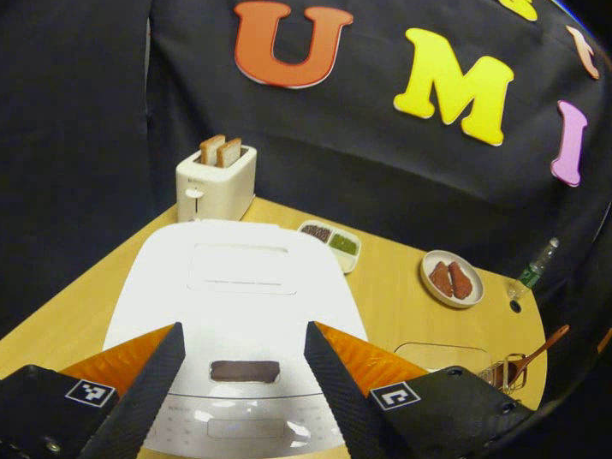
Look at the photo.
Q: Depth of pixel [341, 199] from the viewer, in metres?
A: about 0.742 m
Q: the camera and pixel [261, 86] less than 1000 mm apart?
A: yes
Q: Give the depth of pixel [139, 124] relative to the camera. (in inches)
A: about 24.7 in
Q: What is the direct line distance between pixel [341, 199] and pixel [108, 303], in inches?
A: about 24.3 in
